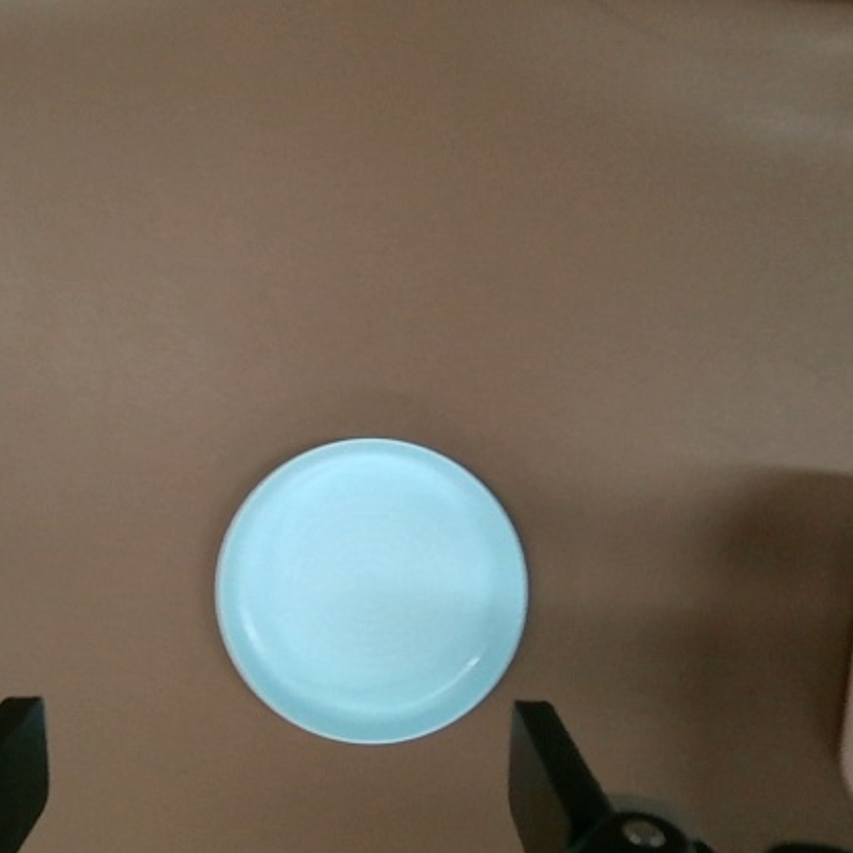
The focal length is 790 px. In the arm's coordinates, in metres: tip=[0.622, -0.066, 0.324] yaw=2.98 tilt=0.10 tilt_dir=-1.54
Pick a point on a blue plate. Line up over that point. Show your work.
Blue plate: pixel (372, 581)
Spot straight below the gripper: (322, 552)
Offset right in the image ≈ 0.031 m
Offset up in the image ≈ -0.019 m
Image right, in the arm's axes = (cos(yaw), sin(yaw)) = (cos(2.98), sin(2.98)) = (-0.987, 0.161)
Image up, in the arm's axes = (-sin(yaw), cos(yaw)) = (-0.161, -0.987)
Move = offset right × image right + offset up × image up = 0.031 × (-0.987, 0.161) + (-0.019) × (-0.161, -0.987) = (-0.028, 0.024) m
Target = tip + move = (0.622, -0.066) + (-0.028, 0.024) = (0.594, -0.042) m
Length of the move = √((-0.028)² + 0.024²) = 0.037 m
Lined up to begin with (within 0.02 m)? 0.037 ≥ 0.02, so no
